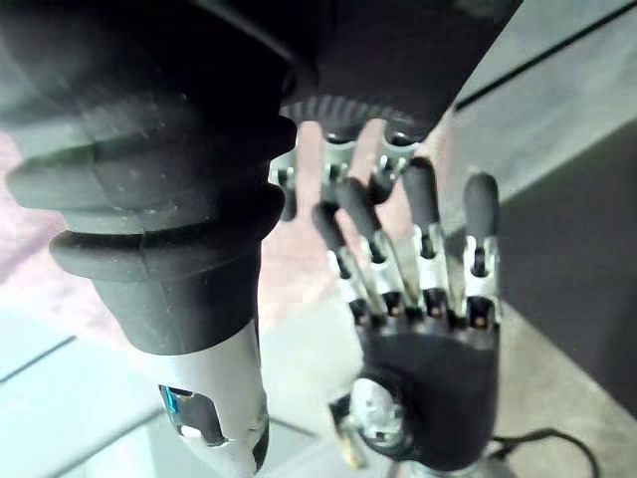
### Could you estimate how far the surface at (431, 187) is from the camera? In m, please.
Approx. 0.166 meters.

### Between the surface at (442, 315) and the surface at (431, 187), how far is it? In m, please.
Approx. 0.080 meters.

### The surface at (416, 455) is how far from the surface at (388, 298)? In m, please.
Approx. 0.100 meters.

